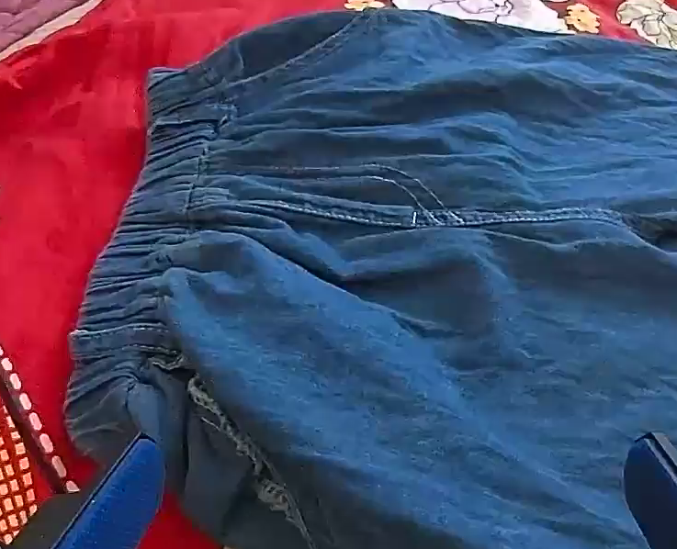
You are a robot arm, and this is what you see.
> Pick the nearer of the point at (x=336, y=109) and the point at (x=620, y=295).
the point at (x=620, y=295)
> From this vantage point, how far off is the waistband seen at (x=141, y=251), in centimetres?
19.4 centimeters
